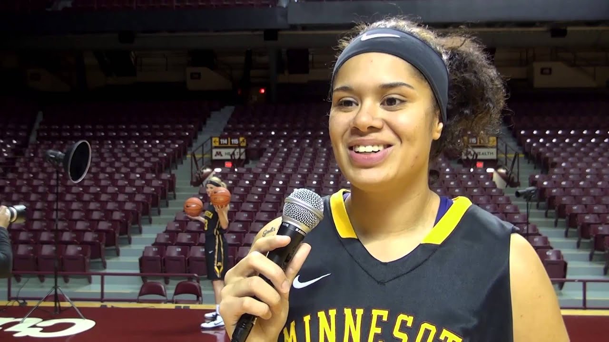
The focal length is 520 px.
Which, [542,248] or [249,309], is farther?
[542,248]

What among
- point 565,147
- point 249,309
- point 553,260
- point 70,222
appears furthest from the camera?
point 565,147

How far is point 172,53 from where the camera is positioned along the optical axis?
66.6 feet

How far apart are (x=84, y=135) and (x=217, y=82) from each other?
6.84 meters

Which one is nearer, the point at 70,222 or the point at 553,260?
the point at 553,260

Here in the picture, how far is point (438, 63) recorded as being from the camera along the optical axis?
1238 mm

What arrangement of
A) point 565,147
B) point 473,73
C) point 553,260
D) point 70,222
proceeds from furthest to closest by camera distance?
point 565,147 > point 70,222 > point 553,260 > point 473,73

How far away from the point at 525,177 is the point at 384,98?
36.5ft

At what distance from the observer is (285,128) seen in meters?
14.2

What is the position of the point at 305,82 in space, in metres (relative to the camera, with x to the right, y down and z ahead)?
(0.05, -3.39, 19.84)

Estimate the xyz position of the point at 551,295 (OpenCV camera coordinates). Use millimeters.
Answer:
(564, 284, 1180)

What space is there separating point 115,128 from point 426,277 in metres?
14.5

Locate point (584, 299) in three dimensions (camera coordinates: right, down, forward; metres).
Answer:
(3.36, 1.55, 6.19)

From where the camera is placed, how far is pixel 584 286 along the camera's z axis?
607 cm

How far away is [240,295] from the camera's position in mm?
1124

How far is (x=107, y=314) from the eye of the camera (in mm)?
5914

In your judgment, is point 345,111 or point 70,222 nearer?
point 345,111

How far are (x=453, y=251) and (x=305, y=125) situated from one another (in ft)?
43.8

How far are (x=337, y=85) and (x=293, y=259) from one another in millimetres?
432

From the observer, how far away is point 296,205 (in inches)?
47.3

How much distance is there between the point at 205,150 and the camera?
13.9 meters

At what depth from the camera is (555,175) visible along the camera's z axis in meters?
10.1

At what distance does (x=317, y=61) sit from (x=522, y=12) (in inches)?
351
